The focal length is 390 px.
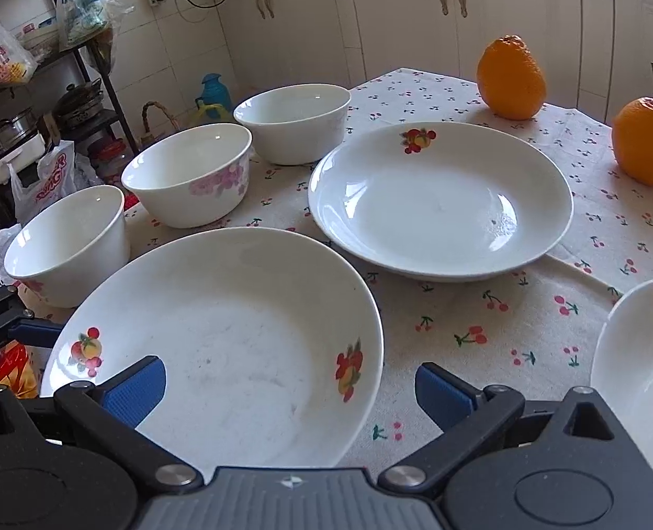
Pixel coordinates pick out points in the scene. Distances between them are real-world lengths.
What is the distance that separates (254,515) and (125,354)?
20.0 cm

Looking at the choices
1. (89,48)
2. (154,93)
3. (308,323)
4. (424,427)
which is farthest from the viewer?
(154,93)

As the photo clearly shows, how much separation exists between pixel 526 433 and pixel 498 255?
0.544ft

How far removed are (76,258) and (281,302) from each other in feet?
0.447

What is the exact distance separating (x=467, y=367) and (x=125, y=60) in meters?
1.830

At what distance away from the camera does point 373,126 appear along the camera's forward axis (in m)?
0.398

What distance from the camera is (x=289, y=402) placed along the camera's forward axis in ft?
0.590

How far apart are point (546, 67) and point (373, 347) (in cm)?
103.9

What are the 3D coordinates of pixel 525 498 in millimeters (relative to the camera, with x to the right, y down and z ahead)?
(31, 35, 46)

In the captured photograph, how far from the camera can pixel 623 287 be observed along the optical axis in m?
0.202

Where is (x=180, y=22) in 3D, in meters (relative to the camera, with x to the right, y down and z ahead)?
(-0.654, -1.151, 1.480)

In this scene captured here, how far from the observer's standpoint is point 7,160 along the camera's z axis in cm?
92.0

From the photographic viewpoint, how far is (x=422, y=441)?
0.528 feet

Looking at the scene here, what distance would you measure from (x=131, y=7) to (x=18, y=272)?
1.251 meters

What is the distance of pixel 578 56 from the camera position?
73.4cm

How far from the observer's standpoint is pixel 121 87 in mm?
1446

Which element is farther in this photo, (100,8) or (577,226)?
(100,8)

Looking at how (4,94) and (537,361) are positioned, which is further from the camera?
(4,94)

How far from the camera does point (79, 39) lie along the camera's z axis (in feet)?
3.031

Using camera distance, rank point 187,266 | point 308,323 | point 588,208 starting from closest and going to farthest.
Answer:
point 308,323
point 187,266
point 588,208

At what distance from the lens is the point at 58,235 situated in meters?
0.277

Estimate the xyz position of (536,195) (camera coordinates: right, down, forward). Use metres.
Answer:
(0.152, -0.050, 0.249)

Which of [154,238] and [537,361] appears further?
[154,238]
